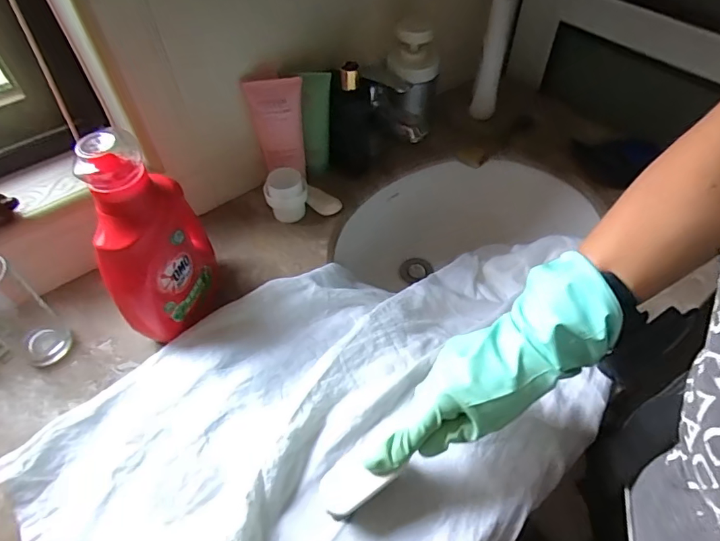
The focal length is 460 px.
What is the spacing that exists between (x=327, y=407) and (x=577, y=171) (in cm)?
53.2

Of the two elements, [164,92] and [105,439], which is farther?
[164,92]

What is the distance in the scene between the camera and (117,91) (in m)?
0.547

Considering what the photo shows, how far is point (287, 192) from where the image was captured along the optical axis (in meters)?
0.623

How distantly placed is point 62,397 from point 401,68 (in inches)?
24.52

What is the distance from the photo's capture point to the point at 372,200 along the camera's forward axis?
0.756 m

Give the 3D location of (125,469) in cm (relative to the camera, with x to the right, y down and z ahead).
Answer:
(-22.5, 19.1, 44.5)

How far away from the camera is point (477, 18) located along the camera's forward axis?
2.713 feet

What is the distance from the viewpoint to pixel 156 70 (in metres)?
0.557

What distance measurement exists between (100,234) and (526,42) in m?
0.793

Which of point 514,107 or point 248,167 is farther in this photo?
point 514,107

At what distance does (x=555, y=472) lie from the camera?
18.18 inches

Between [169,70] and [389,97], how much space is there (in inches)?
11.72

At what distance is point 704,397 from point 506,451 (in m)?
0.244

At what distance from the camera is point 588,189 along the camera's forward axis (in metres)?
0.700

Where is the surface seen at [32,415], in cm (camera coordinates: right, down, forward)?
(-35.7, 15.8, 50.7)

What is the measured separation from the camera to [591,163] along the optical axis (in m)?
0.720

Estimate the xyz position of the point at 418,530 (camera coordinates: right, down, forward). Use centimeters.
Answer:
(5.3, 23.8, 42.5)

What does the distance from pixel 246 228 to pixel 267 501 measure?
374mm

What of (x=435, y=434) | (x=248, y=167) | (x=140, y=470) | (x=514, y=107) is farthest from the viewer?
(x=514, y=107)

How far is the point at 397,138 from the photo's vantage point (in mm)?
713

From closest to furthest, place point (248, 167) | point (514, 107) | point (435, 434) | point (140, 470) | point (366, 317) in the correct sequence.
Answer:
1. point (435, 434)
2. point (140, 470)
3. point (366, 317)
4. point (248, 167)
5. point (514, 107)

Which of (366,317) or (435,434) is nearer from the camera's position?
(435,434)
